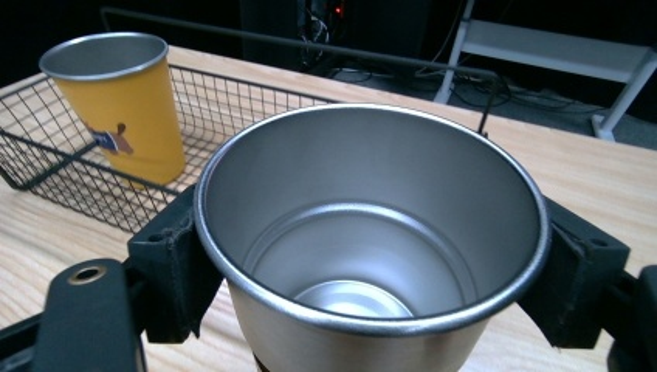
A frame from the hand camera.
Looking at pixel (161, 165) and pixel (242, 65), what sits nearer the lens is pixel (161, 165).
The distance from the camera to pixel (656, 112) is 164.6 cm.
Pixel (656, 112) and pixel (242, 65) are 209.4 cm apart.
